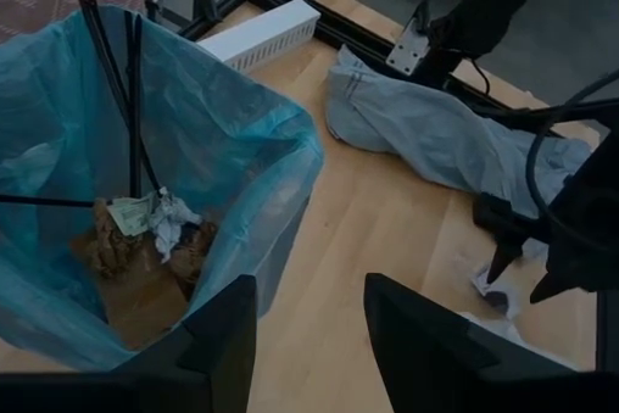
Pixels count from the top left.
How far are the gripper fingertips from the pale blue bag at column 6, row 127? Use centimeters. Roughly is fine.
about 24 cm

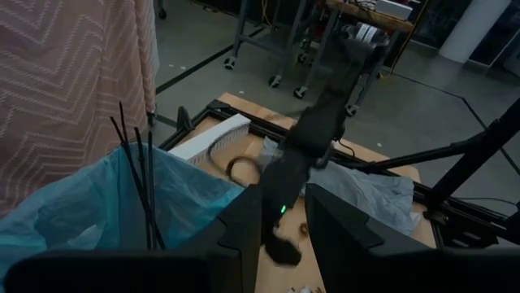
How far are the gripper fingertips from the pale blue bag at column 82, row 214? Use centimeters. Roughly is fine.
about 27 cm

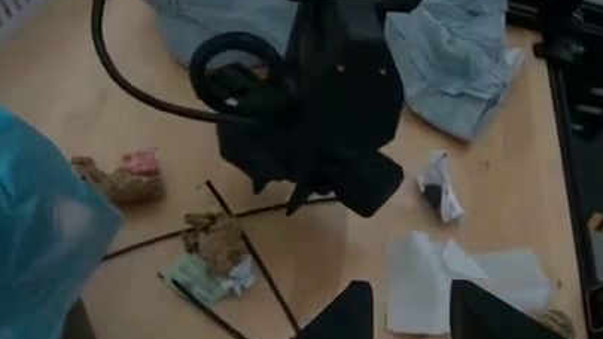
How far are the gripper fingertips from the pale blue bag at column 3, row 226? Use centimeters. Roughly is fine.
about 17 cm

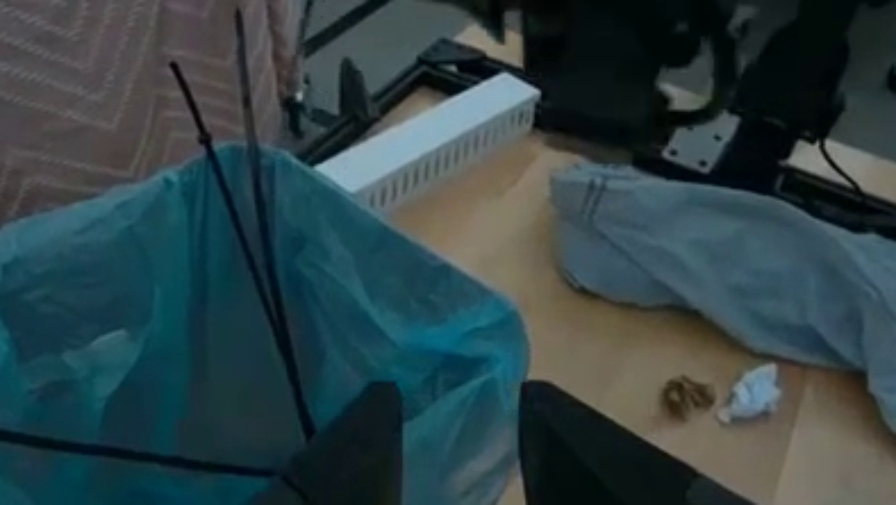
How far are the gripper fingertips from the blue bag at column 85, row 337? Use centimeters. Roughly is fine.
about 27 cm

